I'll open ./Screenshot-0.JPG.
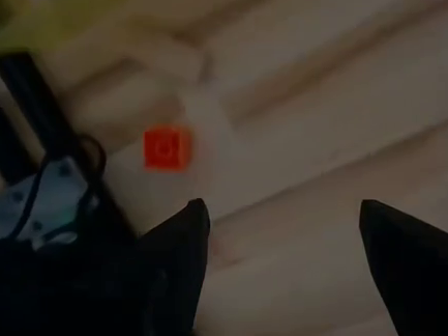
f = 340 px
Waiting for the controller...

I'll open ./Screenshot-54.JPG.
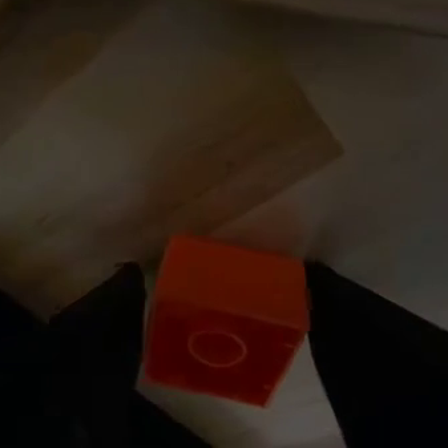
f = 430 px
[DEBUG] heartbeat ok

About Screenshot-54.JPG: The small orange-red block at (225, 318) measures 1.3 in across.
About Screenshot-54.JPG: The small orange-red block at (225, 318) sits 3.5 in from the camera.
